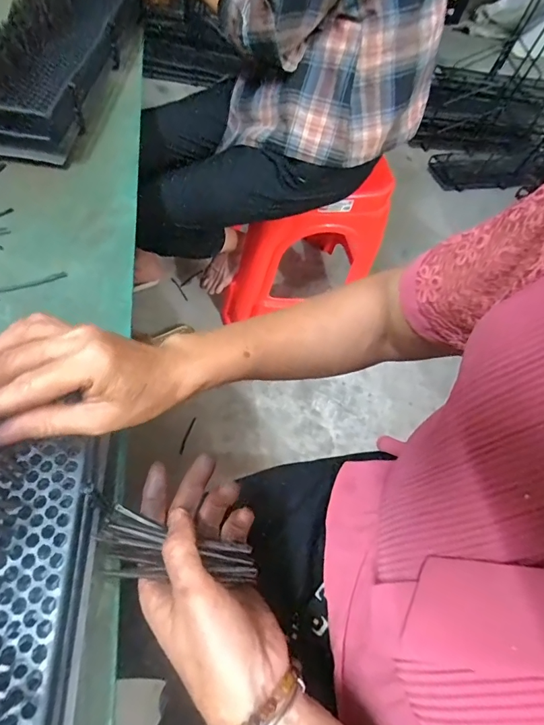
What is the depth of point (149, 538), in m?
0.250
